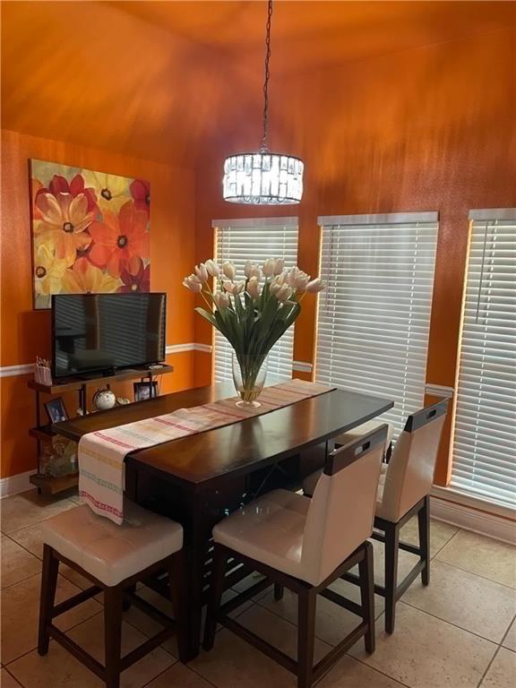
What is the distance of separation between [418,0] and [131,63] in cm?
174

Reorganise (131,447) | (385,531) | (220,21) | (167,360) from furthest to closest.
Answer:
(167,360) > (220,21) > (385,531) > (131,447)

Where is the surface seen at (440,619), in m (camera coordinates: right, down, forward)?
(0.89, 1.34, 2.50)

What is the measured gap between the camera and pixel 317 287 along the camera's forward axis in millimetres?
2568

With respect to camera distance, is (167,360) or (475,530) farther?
(167,360)

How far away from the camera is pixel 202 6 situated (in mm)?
2826

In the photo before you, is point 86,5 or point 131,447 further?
point 86,5

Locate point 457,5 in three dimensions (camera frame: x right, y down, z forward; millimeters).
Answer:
(1059, -1797, 2725)

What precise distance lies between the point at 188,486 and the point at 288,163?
1.62m

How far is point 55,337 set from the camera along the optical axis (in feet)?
11.3

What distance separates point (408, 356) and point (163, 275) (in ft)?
7.35

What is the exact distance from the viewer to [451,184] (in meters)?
3.21

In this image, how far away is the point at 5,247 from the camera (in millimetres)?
3400

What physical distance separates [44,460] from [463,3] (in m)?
3.76

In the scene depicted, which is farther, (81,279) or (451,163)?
(81,279)

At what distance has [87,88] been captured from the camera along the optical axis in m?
3.32

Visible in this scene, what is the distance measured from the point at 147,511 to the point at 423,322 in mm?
2204

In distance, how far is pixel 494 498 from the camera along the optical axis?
326 centimetres

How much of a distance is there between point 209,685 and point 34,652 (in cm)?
78

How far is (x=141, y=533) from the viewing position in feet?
6.57

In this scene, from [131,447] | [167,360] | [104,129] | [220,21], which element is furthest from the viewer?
[167,360]

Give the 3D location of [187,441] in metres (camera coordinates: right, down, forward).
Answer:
(-0.30, 0.41, 2.17)

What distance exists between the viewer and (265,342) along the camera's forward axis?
258 cm
